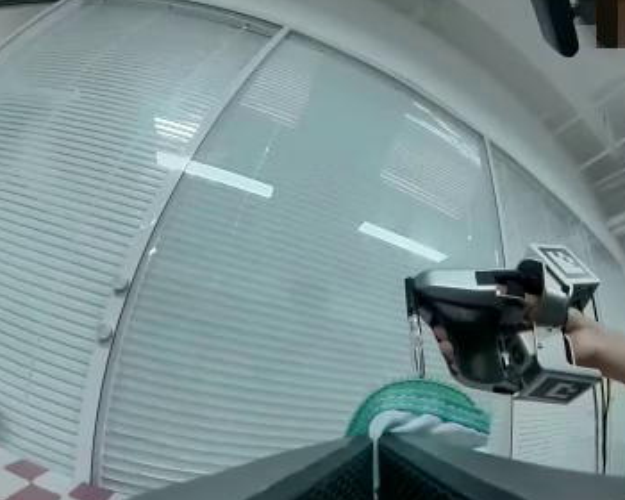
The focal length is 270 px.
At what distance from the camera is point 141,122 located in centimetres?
68.5

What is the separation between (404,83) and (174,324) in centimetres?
130.2

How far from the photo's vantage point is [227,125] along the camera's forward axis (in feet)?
2.463

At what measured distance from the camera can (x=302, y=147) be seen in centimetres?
79.5

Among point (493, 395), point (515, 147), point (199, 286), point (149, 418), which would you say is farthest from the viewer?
point (515, 147)

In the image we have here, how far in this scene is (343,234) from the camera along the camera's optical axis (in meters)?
0.708

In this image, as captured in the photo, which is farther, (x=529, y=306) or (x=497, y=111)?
(x=497, y=111)

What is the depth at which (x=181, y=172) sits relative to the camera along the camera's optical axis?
63.7 centimetres

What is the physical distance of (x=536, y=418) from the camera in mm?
616

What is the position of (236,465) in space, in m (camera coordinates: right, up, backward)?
(-0.166, -0.402, -0.422)

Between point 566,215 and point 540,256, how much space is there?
6.010ft

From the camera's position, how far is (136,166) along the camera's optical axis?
0.626 m

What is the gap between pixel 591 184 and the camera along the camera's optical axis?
72.02 inches

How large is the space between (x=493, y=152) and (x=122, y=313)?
5.301 ft

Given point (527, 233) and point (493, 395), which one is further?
point (527, 233)

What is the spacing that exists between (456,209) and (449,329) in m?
0.795

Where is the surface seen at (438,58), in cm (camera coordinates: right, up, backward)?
(71.6, 124.6, -144.4)

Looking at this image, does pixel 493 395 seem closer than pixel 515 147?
Yes

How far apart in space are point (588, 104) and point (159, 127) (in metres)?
2.845

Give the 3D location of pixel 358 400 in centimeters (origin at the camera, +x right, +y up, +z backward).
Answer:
(9.3, -33.8, -53.7)

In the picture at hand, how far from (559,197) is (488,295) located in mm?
1883

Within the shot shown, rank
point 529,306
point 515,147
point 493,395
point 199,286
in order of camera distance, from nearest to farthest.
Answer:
point 529,306
point 199,286
point 493,395
point 515,147

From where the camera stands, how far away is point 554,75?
1445mm
